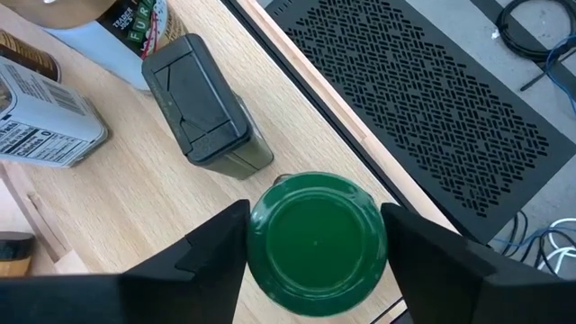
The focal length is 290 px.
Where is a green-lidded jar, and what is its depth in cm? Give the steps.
Location: (315, 242)
Edges: (247, 243), (387, 243)
Size in pixels = 387 − 247 = 140 px
True size ≈ 4.4 cm
Depth = focal length × true size / size in pixels = 290 × 4.4 / 140 = 9.1 cm
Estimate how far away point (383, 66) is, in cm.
54.3
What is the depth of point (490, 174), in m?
0.50
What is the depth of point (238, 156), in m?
0.14
